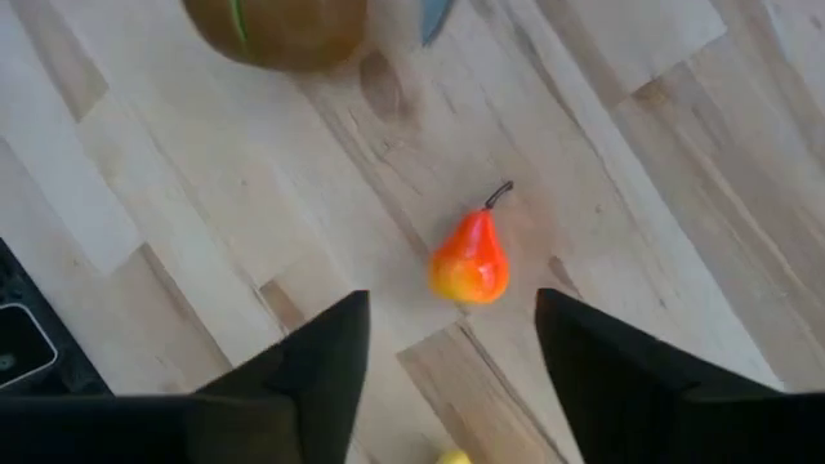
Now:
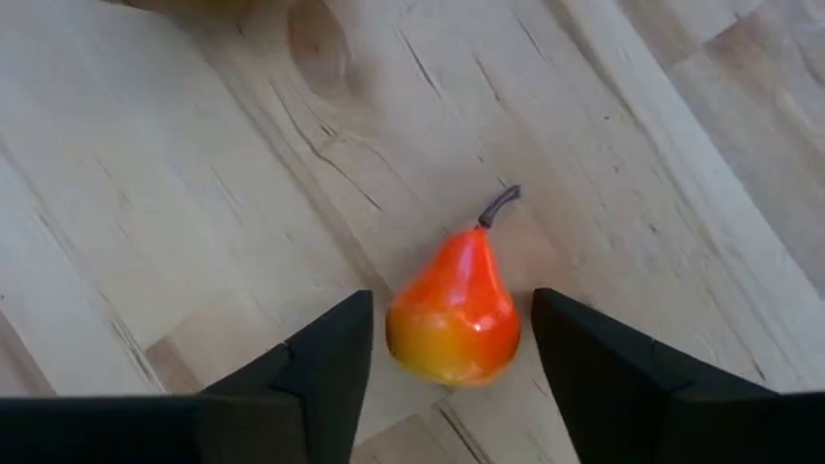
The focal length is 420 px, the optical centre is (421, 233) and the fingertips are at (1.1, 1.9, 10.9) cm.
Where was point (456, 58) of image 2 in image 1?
[473, 98]
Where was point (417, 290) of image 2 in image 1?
[444, 249]
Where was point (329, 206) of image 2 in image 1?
[386, 192]
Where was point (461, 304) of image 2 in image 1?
[473, 257]
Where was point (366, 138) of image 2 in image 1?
[412, 148]
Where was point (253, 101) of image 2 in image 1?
[337, 123]
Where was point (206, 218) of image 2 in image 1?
[302, 198]
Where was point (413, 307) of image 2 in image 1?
[441, 258]
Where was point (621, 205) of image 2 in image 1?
[578, 194]
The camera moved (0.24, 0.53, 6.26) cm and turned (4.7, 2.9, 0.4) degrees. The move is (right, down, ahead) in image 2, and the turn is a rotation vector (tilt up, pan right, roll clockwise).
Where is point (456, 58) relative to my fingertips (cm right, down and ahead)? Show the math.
Match in image 1: (473, 98)
Lens distortion: small
Corrected for the turn = (473, 98) rotated by (-4.7, -2.9, -0.4) degrees = (450, 135)
Parallax in y = 135 - 58 = 77 px
Pixels from centre = 135 - 233 = -98 px
Depth = (focal length * move down - pixels from centre * move ahead) / parallax = (420 * 0.53 - (-98) * 6.26) / 77 = (222.6 - (-613.48)) / 77 = 836.08 / 77 = 10.9 cm
Right of the camera = (x - centre x) * depth / focal length = (456 - 421) * 10.9 / 420 = 0.9 cm
Down from the camera = (y - centre y) * depth / focal length = (58 - 233) * 10.9 / 420 = -4.5 cm
From the fingertips = (right, down, depth) - fingertips = (0.9, -4.5, 10.9) - (1.1, 1.9, 10.9) = (-0.2, -6.4, 0.0) cm
Between the fingers? no
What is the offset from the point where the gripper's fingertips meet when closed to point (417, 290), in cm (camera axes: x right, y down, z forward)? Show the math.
Match in image 1: (444, 249)
Lens distortion: small
Corrected for the turn = (444, 249) rotated by (-4.7, -2.9, -0.4) degrees = (423, 284)
Parallax in x = 423 - 417 = 6 px, too small to triangulate
Estimated depth ~ 10.0 cm
Right of the camera = (x - centre x) * depth / focal length = (417 - 421) * 10.0 / 420 = -0.1 cm
Down from the camera = (y - centre y) * depth / focal length = (290 - 233) * 10.0 / 420 = 1.4 cm
From the fingertips = (right, down, depth) - fingertips = (-0.1, 1.4, 10.0) - (1.1, 1.9, 10.9) = (-1.2, -0.5, -0.9) cm
Between the fingers? yes
